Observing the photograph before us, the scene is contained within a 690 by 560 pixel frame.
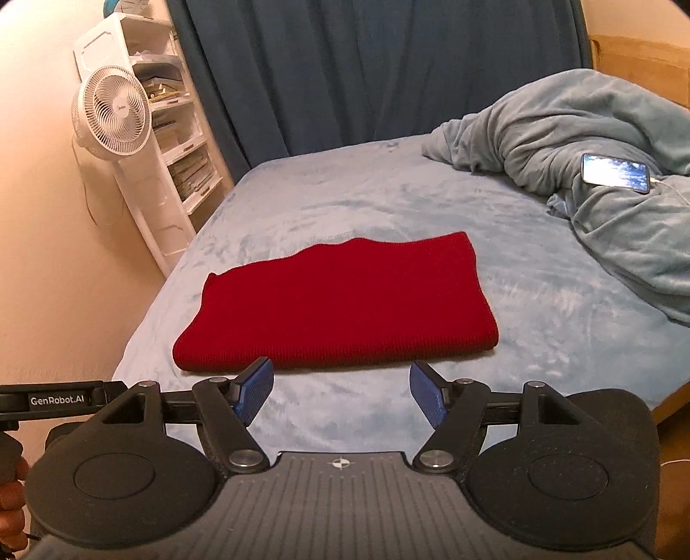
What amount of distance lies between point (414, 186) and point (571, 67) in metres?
1.362

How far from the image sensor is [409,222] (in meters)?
0.751

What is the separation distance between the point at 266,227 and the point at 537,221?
2.360 ft

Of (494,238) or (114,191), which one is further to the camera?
(114,191)

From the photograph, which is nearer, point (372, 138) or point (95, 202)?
point (95, 202)

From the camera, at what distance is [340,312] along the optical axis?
0.511 meters

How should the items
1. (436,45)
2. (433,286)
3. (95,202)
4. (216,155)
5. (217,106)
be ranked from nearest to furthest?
(433,286)
(95,202)
(436,45)
(217,106)
(216,155)

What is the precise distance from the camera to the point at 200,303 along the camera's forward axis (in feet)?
2.150

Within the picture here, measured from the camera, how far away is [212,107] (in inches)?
52.28

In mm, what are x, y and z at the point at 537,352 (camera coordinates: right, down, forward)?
(272, 87, 395)

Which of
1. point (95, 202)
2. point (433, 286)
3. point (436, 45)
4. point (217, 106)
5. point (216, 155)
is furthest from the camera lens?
point (216, 155)

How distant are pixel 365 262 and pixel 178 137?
1.297m

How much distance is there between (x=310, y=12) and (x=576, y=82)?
3.790 ft

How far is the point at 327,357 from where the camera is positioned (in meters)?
0.447

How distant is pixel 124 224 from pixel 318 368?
1.176 meters

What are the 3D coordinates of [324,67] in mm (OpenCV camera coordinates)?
(-95, -1031, 1244)

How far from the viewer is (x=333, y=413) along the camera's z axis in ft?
1.299

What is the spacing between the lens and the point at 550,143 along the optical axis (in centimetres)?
61.3

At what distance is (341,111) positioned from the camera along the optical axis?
1402 mm

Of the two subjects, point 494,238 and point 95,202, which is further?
point 95,202

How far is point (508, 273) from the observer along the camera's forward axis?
1.761 feet

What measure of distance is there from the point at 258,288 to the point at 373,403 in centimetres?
32.4

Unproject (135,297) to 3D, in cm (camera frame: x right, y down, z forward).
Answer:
(-87.4, 3.0, 115.5)
